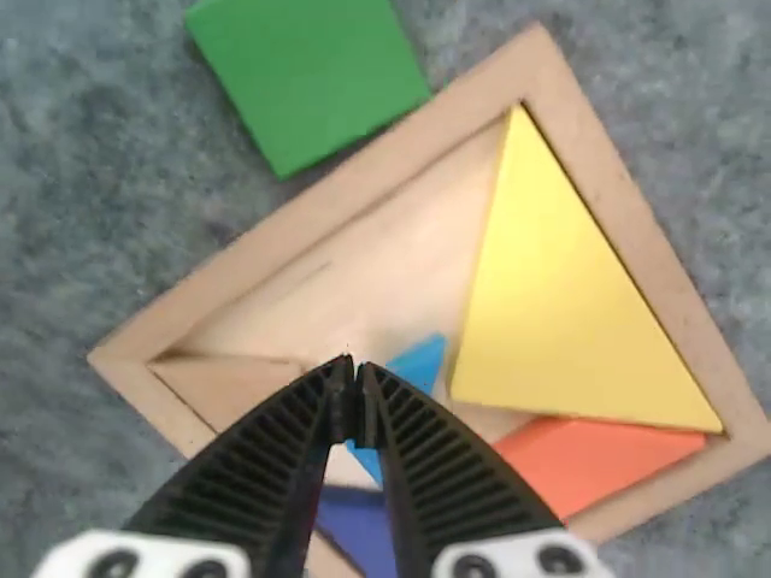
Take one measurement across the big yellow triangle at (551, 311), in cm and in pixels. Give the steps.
Physical size: about 4.7 cm
Endpoints: (448, 376), (623, 267)
Size in pixels = sqrt((623 - 448)^2 + (376 - 267)^2) = 206 px
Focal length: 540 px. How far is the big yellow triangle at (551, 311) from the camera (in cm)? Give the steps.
Depth = focal length * physical size / size in pixels = 540 * 4.7 / 206 = 12.3 cm
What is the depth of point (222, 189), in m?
0.122
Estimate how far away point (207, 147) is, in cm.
11.9
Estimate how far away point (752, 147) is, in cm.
12.2
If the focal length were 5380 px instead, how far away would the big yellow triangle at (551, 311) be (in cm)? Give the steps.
Depth = focal length * physical size / size in pixels = 5380 * 4.7 / 206 = 122.7 cm
